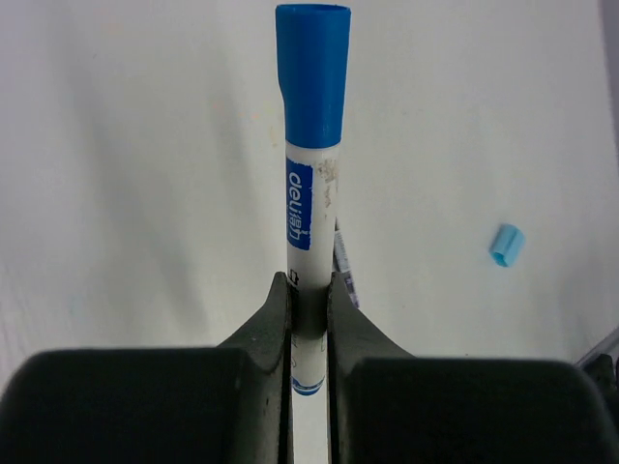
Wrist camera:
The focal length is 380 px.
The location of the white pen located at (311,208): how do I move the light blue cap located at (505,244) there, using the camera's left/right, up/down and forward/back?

left: 18.7 centimeters, up: 1.8 centimeters, back: 26.0 centimeters

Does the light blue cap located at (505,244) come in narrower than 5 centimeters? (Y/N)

Y

